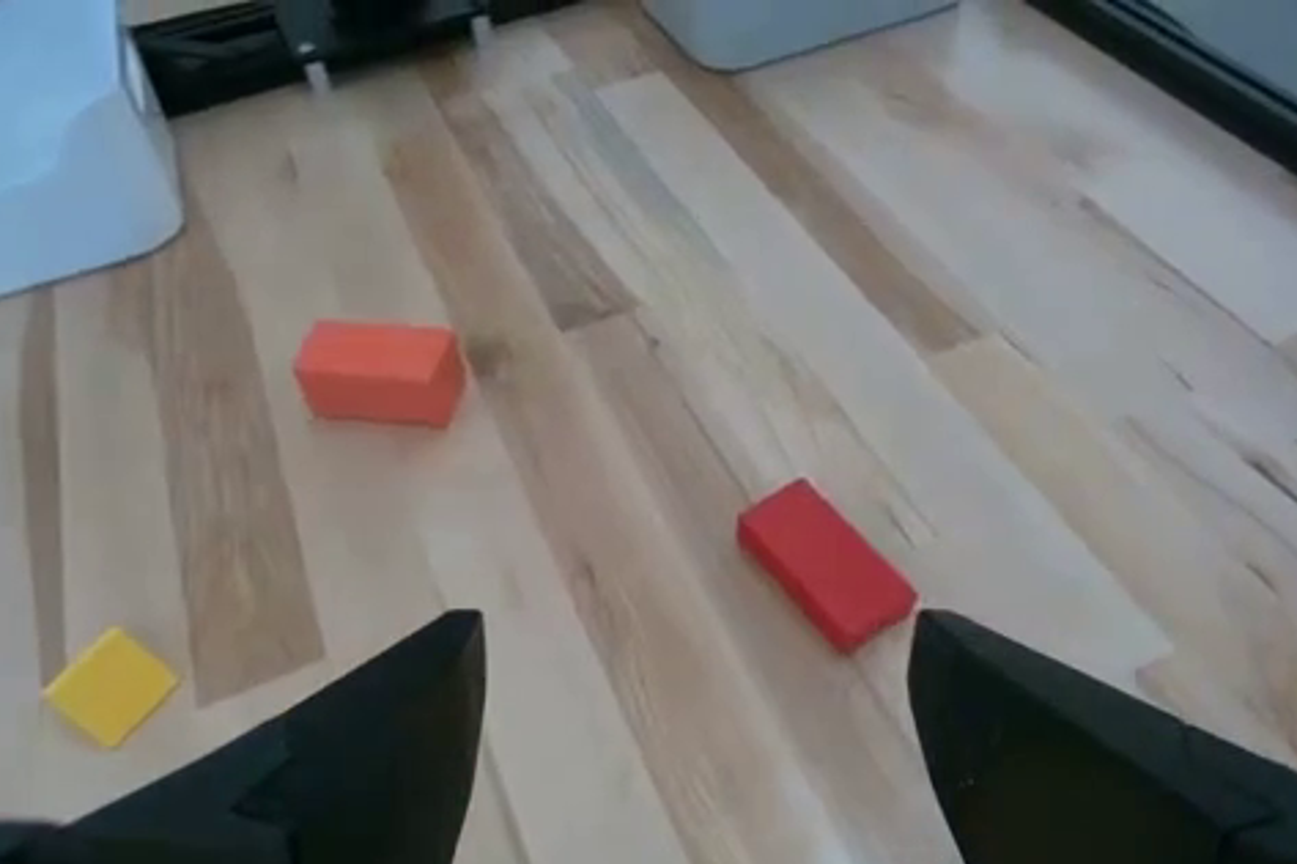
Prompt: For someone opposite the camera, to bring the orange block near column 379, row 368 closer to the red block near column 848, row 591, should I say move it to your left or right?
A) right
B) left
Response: B) left

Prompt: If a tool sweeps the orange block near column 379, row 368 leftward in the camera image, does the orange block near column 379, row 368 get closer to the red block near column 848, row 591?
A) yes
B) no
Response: B) no

